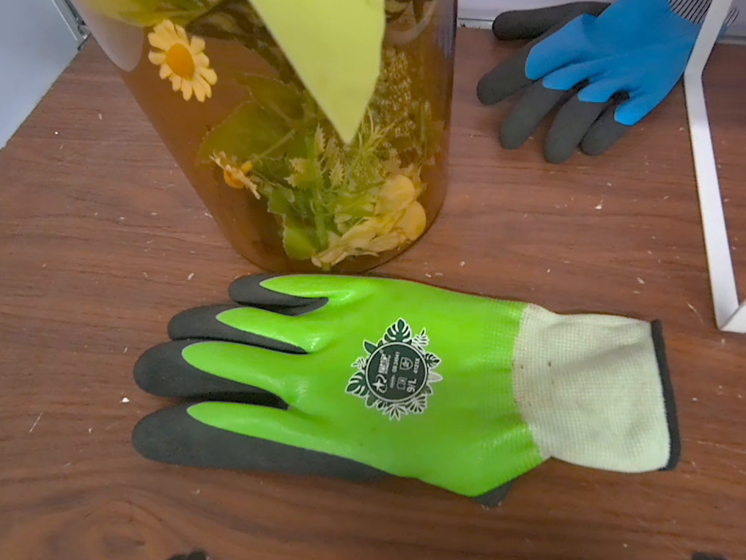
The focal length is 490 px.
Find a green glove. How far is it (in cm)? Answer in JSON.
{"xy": [400, 388], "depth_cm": 22.2}
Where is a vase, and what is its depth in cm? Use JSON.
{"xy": [294, 128], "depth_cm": 19.3}
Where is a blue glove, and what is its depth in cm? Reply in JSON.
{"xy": [607, 60], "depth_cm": 32.7}
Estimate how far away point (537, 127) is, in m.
0.329
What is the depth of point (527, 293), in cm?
26.6
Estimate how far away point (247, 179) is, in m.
0.214
